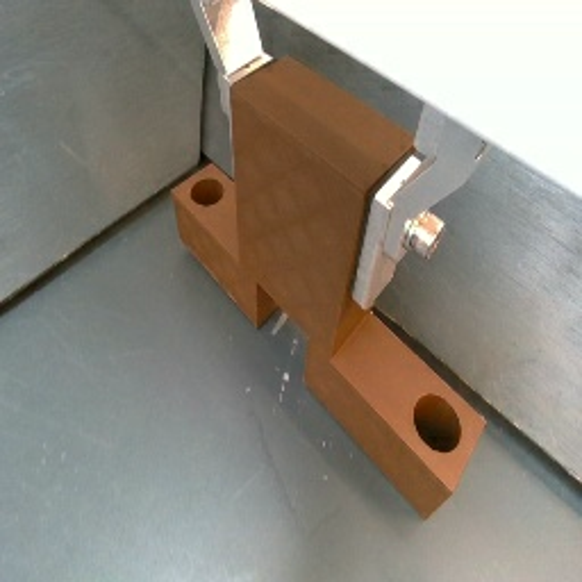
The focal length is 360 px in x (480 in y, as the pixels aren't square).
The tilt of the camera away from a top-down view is 41 degrees.
